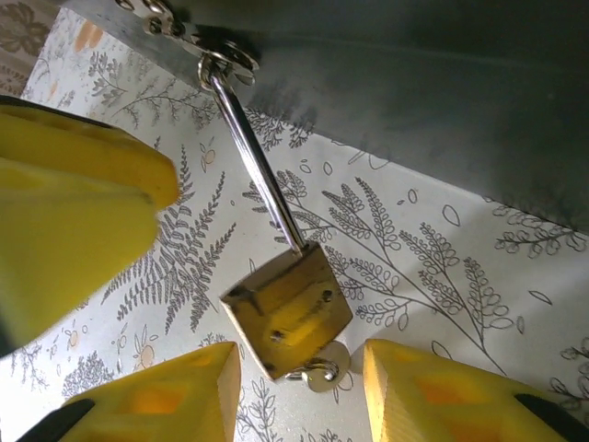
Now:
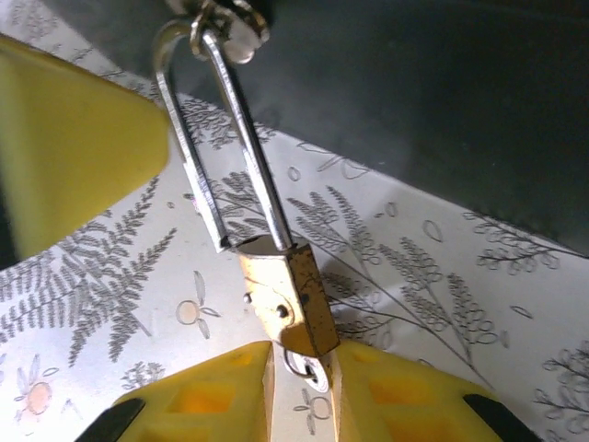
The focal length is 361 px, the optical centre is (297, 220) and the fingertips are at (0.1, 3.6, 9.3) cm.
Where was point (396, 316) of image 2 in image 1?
[412, 299]
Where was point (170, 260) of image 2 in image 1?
[231, 249]
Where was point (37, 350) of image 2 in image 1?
[145, 321]
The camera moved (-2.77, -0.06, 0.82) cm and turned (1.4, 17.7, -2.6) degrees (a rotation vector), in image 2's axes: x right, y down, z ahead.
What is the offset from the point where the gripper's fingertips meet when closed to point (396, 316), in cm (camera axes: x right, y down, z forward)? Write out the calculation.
In image 1: (412, 299)
Lens distortion: small
Corrected for the turn = (412, 299) rotated by (-1.4, -17.7, 2.6) degrees = (293, 307)
Shift in x = 293 - 396 = -103 px
Pixels from centre = 293 - 297 = -4 px
Depth = (focal length * move right - pixels from centre * move ahead) / shift = (361 * (-2.77) - (-4) * 0.82) / (-103) = (-999.97 - (-3.28)) / (-103) = -996.69 / (-103) = 9.7 cm
Right of the camera = (x - centre x) * depth / focal length = (396 - 297) * 9.7 / 361 = 2.7 cm
Down from the camera = (y - centre y) * depth / focal length = (316 - 220) * 9.7 / 361 = 2.6 cm
From the fingertips = (right, down, depth) - fingertips = (2.7, 2.6, 9.7) - (0.1, 3.6, 9.3) = (2.6, -1.0, 0.4) cm
Is that point where the fingertips would close? maybe
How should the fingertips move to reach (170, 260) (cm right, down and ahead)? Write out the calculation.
In image 1: (231, 249)
Lens distortion: small
Corrected for the turn = (231, 249) rotated by (-1.4, -17.7, 2.6) degrees = (103, 256)
Shift in x = 103 - 170 = -67 px
Pixels from centre = 103 - 297 = -194 px
Depth = (focal length * move right - pixels from centre * move ahead) / shift = (361 * (-2.77) - (-194) * 0.82) / (-67) = (-999.97 - (-159.08)) / (-67) = -840.89 / (-67) = 12.6 cm
Right of the camera = (x - centre x) * depth / focal length = (170 - 297) * 12.6 / 361 = -4.4 cm
Down from the camera = (y - centre y) * depth / focal length = (260 - 220) * 12.6 / 361 = 1.4 cm
From the fingertips = (right, down, depth) - fingertips = (-4.4, 1.4, 12.6) - (0.1, 3.6, 9.3) = (-4.5, -2.2, 3.3) cm
Is that point where the fingertips would close? no
